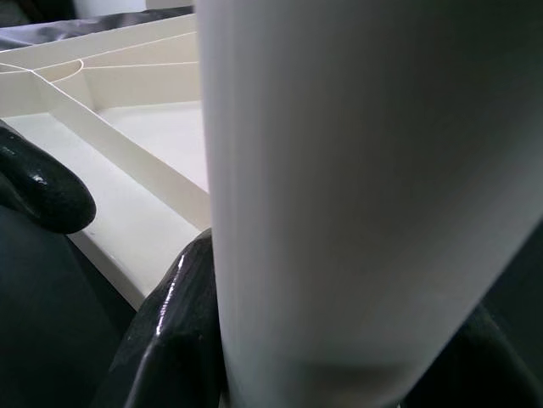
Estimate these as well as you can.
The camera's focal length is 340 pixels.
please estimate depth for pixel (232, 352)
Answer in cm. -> 6.0cm
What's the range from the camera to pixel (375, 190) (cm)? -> 4.7cm
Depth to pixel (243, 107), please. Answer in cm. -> 5.0cm
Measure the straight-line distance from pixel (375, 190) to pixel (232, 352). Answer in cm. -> 3.7cm
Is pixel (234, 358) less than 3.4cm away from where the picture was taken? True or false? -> false
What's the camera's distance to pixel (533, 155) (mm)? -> 44mm
